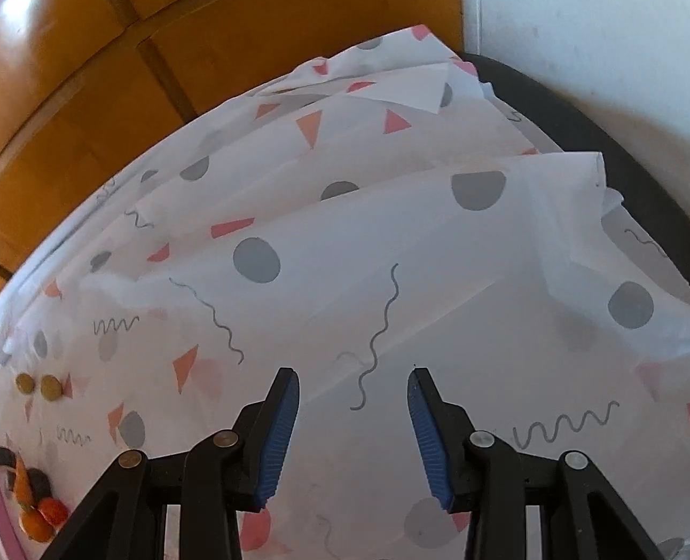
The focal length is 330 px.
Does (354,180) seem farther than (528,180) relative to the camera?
Yes

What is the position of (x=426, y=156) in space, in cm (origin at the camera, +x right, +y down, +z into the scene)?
(6.4, -9.8, 24.1)

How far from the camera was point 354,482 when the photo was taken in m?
0.149

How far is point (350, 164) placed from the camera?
0.249 m

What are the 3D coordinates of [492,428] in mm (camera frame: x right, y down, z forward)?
(76, 77, 146)

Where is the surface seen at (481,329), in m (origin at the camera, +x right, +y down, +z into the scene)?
(0.076, 0.027, 0.171)

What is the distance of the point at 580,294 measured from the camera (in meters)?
0.148

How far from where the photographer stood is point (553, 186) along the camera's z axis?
5.76 inches

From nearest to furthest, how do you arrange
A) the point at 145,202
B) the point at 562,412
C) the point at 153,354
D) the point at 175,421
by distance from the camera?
the point at 562,412
the point at 175,421
the point at 153,354
the point at 145,202

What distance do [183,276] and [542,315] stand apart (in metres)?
0.234

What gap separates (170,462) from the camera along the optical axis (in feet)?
0.228

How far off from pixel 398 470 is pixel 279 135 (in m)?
0.256

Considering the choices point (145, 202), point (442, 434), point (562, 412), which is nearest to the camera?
point (442, 434)

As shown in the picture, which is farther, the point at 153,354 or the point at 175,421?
the point at 153,354

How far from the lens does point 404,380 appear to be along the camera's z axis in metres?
0.169

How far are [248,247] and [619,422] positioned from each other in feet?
0.803

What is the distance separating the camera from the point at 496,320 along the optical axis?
0.560ft

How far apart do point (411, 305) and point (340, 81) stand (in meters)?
0.223

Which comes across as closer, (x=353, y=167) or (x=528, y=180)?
(x=528, y=180)

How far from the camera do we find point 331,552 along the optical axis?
131mm

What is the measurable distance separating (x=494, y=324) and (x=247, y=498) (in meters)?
0.155

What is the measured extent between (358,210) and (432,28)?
0.352m

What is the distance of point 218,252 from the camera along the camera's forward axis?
0.200 metres
